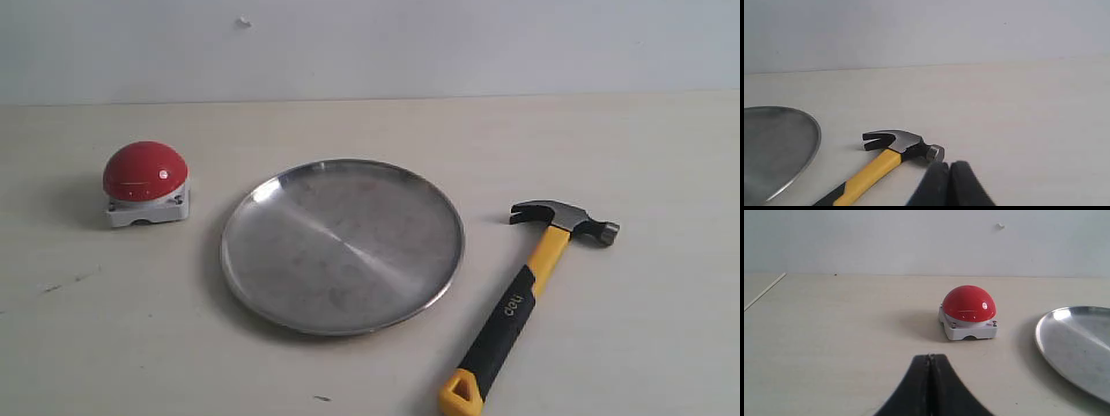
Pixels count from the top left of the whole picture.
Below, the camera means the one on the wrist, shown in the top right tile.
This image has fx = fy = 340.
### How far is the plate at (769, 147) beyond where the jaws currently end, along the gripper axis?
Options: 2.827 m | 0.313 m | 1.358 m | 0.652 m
0.313 m

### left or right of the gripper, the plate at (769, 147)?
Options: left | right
left

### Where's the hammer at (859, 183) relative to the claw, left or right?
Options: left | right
left

